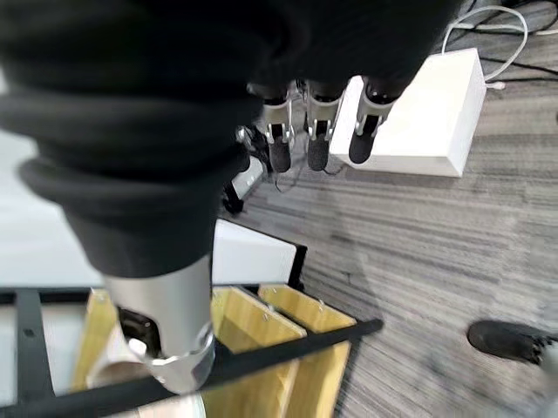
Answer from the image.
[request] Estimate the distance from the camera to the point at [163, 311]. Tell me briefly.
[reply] The point at [163, 311] is at a depth of 0.071 meters.
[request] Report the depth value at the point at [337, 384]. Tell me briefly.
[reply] The point at [337, 384] sits 0.602 meters from the camera.
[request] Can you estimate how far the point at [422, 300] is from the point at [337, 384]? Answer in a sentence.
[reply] Measured point to point, the point at [337, 384] and the point at [422, 300] are 0.261 meters apart.
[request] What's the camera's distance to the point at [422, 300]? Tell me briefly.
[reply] The point at [422, 300] sits 0.594 meters from the camera.
